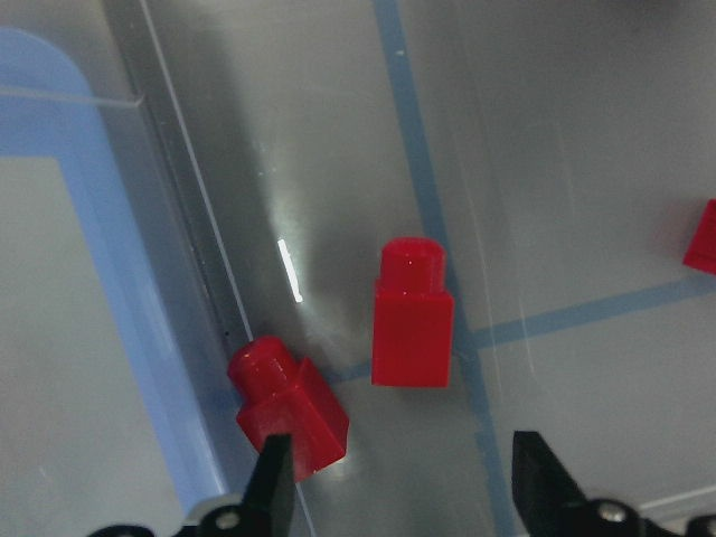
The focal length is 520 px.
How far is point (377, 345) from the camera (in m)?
0.206
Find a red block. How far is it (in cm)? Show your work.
Position in the image: (289, 399)
Edges: (245, 347), (325, 467)
Size in pixels = sqrt((325 - 245)^2 + (467 - 347)^2) = 144 px
Physical size: about 6.0 cm
Depth = focal length * physical size / size in pixels = 520 * 6.0 / 144 = 21.7 cm
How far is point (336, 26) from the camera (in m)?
0.216
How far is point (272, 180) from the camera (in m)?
0.228
